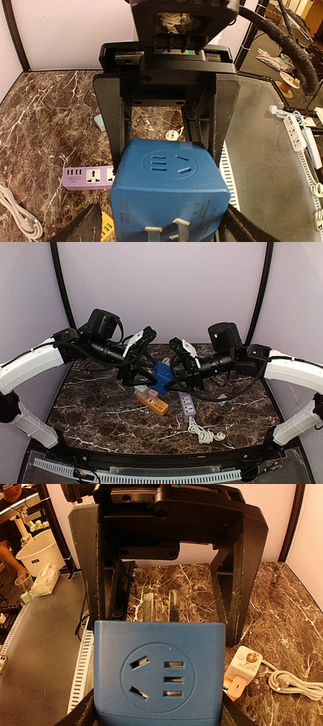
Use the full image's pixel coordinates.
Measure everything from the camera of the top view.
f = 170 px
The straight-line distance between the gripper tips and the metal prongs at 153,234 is 0.6in.
